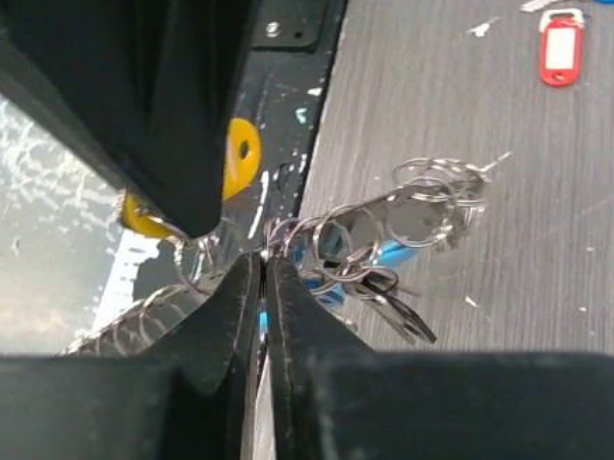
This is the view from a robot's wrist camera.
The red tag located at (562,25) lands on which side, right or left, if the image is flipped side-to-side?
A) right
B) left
B) left

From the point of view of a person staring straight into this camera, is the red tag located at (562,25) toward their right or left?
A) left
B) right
A) left

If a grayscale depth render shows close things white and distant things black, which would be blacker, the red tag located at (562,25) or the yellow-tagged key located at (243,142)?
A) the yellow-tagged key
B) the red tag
B) the red tag

